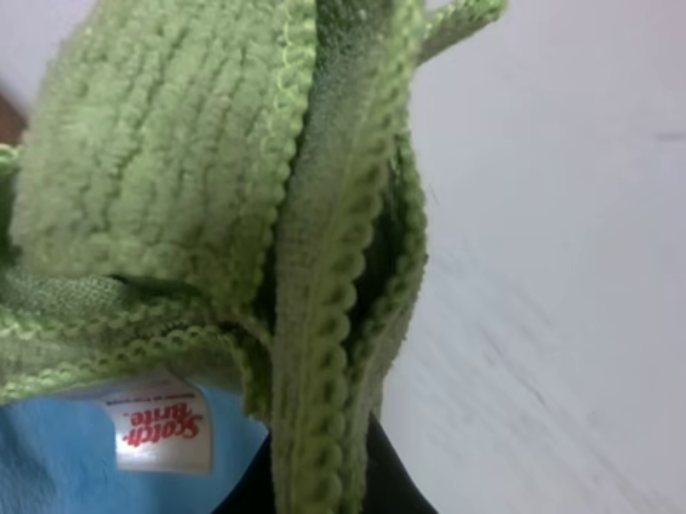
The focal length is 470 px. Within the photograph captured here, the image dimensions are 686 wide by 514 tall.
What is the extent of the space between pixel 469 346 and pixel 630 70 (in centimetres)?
18.7

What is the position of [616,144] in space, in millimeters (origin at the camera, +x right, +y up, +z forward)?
(139, 57, 240)

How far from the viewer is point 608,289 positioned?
270mm

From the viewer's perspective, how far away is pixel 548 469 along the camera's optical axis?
1.102 ft

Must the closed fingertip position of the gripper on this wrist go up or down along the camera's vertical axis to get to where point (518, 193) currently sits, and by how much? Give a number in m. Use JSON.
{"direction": "up", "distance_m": 0.070}

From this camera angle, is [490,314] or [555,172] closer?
[555,172]

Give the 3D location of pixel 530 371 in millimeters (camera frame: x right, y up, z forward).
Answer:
(124, -76, 312)

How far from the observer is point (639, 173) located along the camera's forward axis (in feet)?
0.791

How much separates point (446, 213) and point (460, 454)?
195 mm

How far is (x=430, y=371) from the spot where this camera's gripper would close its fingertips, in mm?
265

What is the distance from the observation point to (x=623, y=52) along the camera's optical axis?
0.733 feet

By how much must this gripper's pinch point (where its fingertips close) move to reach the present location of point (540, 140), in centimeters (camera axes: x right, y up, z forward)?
(11.1, 9.7, 15.9)

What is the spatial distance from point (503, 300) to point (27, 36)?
1.390ft

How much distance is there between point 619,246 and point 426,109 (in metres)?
0.131

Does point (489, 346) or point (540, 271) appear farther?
point (489, 346)

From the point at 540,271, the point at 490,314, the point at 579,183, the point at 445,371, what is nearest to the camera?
the point at 579,183

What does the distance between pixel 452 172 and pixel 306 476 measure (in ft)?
0.801

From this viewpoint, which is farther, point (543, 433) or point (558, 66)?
point (543, 433)

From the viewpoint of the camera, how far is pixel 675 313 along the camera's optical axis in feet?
0.854

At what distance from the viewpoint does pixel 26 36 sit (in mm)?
369

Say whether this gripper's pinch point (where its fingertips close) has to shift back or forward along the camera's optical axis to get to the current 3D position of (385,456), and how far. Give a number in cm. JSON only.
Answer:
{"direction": "back", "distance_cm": 2.7}

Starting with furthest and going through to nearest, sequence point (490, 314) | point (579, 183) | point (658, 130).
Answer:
1. point (490, 314)
2. point (579, 183)
3. point (658, 130)

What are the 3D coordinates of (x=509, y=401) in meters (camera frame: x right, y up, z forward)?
(0.116, -0.101, 0.328)

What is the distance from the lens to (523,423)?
33.0 centimetres

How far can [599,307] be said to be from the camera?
0.276m

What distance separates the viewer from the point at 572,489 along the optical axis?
1.093ft

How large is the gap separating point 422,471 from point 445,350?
121 mm
